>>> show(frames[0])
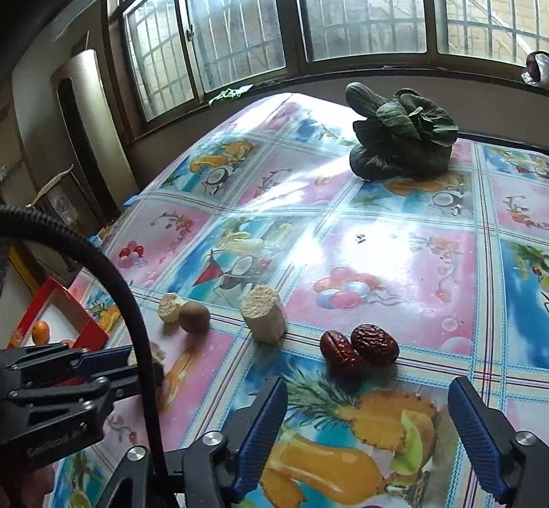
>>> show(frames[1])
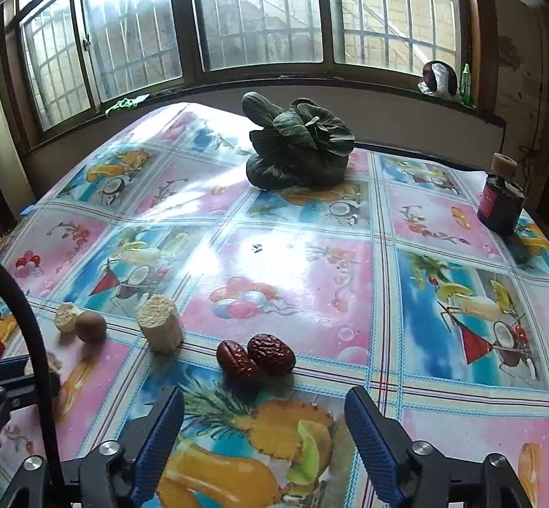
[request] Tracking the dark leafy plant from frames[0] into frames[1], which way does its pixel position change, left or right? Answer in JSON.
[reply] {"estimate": "left"}
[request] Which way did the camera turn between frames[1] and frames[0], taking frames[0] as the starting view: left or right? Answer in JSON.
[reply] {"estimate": "right"}
